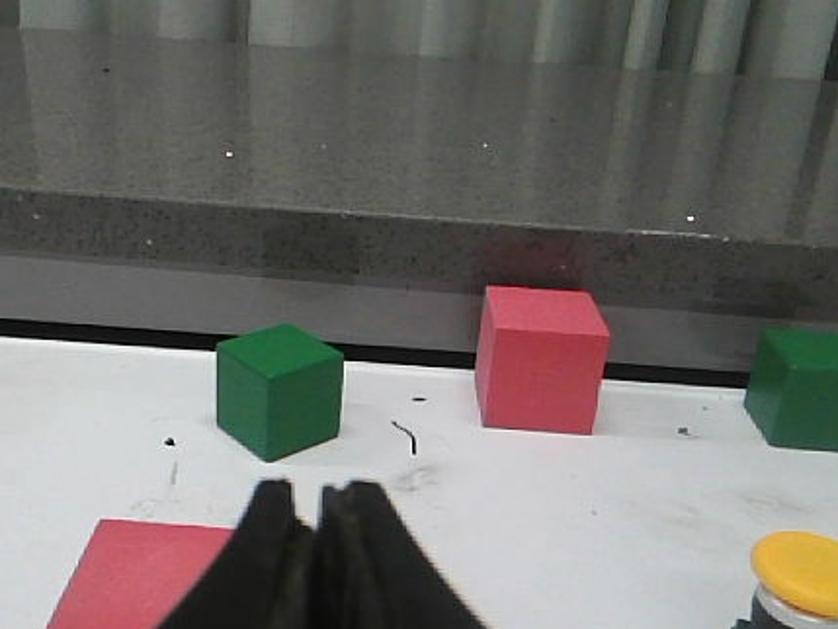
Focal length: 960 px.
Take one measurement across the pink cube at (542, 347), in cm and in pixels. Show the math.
True size ≈ 7.9 cm
Edges: (536, 428), (547, 290)
Size in pixels = √((547 − 536)² + (428 − 290)²) = 138 px
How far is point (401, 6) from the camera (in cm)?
111.4
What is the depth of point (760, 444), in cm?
51.9
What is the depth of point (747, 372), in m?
0.581
